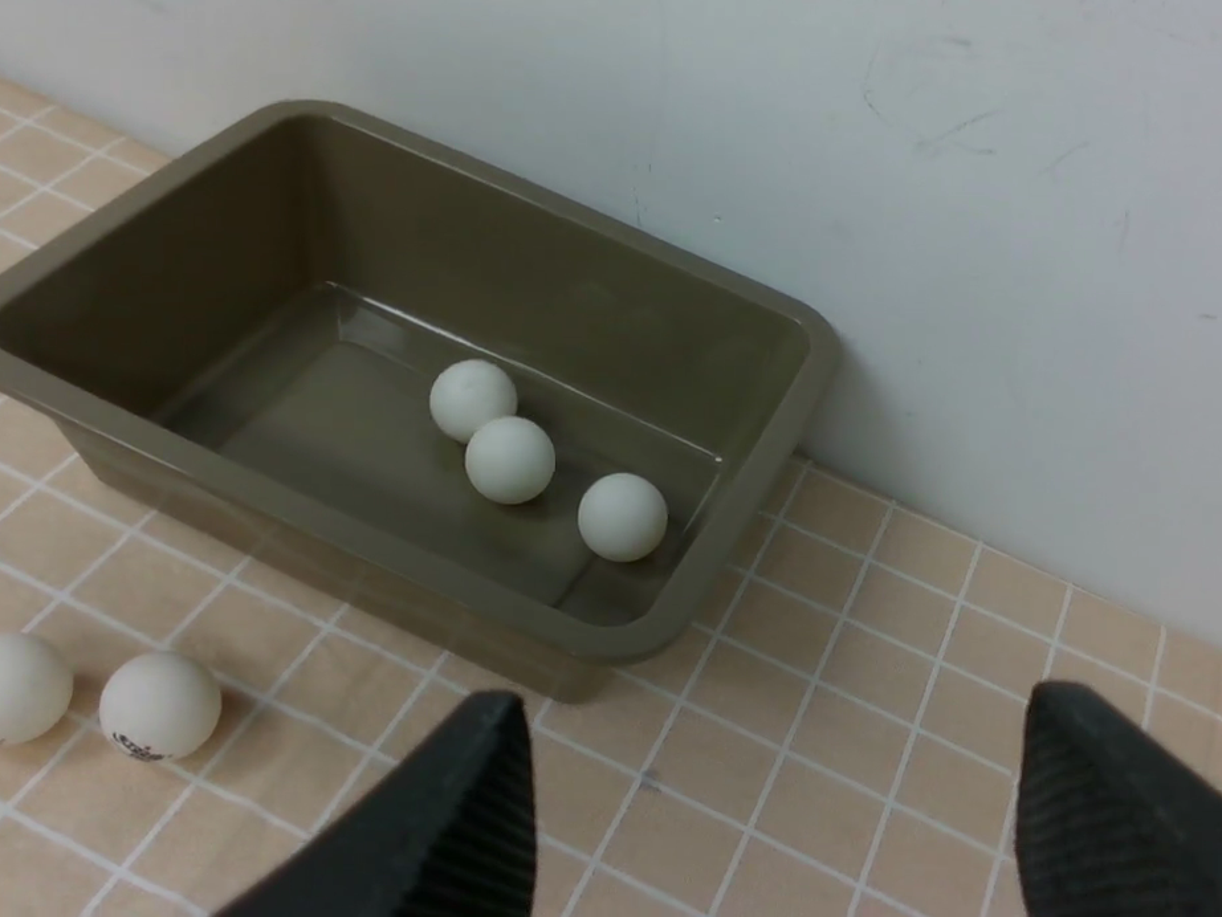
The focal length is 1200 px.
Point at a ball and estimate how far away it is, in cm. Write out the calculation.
Position in the image: (9, 673)
Opposite edges: (7, 634), (7, 744)
Span in the image = 744 − 634 = 110 px
Real span ≈ 3.9 cm
Depth = focal length × real span / span in the image = 1200 × 3.9 / 110 = 42.5 cm
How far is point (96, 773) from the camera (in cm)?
44.2
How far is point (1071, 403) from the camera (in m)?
0.55
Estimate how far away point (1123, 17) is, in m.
0.44
